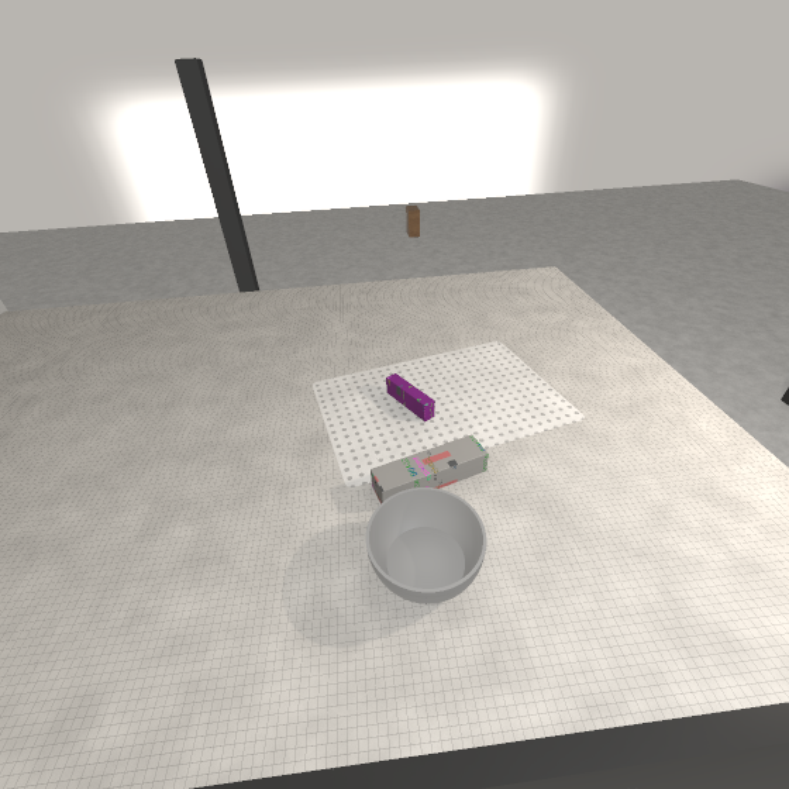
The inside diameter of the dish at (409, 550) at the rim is 12.7cm.
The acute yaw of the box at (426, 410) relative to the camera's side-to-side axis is 53°.
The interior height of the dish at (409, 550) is 5.3cm.
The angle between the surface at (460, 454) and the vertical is 89°.
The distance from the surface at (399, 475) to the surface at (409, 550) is 9.8cm.
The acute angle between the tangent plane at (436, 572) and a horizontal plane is 0°.
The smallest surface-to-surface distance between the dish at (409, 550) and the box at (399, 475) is 2.7cm.
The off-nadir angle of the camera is 53°.
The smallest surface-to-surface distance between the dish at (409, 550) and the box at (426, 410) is 19.1cm.
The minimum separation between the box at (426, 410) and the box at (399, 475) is 9.3cm.
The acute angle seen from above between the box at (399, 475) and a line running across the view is 23°.
